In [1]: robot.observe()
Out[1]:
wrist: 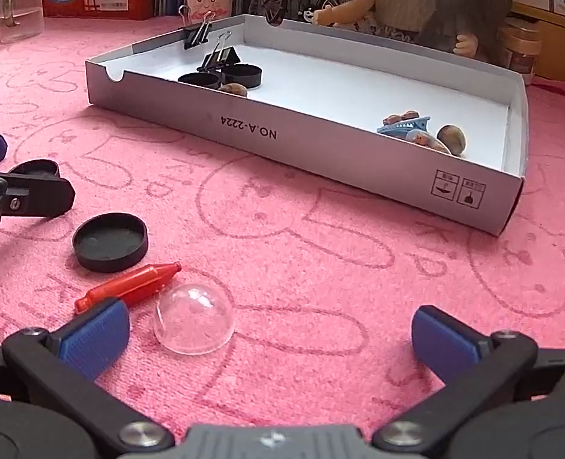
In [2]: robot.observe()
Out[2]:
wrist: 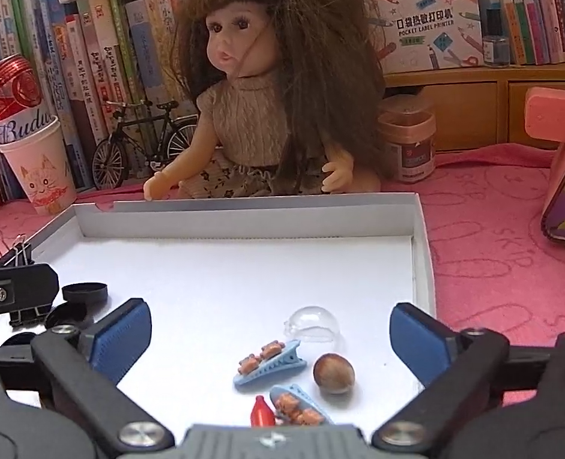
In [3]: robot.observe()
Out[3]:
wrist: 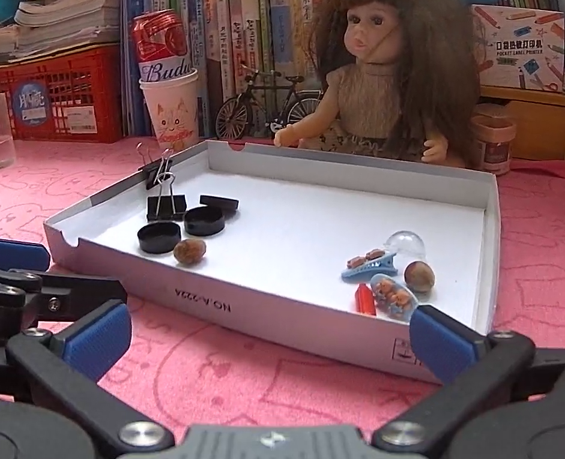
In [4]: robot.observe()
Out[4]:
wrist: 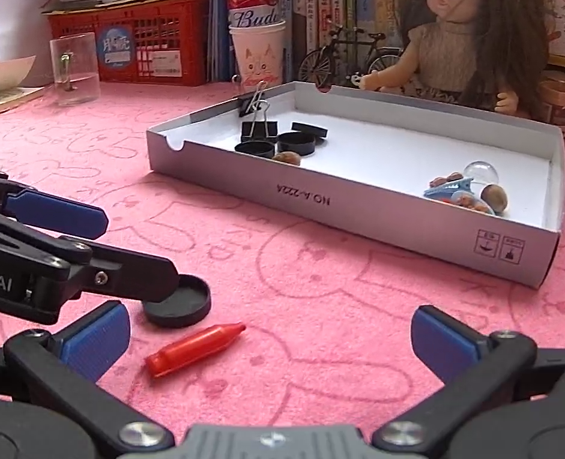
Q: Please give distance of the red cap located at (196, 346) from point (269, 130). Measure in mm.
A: 269 mm
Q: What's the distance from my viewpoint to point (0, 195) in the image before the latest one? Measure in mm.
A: 452 mm
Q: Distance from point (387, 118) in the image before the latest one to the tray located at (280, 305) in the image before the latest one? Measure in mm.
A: 292 mm
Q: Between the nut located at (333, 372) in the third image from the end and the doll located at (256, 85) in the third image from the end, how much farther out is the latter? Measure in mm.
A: 157 mm
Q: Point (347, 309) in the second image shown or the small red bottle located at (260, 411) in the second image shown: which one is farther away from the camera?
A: point (347, 309) in the second image shown
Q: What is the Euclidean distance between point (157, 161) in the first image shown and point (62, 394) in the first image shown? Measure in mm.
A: 201 mm
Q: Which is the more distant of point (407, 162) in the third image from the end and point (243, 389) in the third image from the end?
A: point (407, 162) in the third image from the end
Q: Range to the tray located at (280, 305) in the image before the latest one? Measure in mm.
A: 225 mm
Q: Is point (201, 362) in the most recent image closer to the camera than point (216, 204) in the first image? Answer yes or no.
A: yes
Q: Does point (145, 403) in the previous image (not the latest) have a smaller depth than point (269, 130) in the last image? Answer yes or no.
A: yes
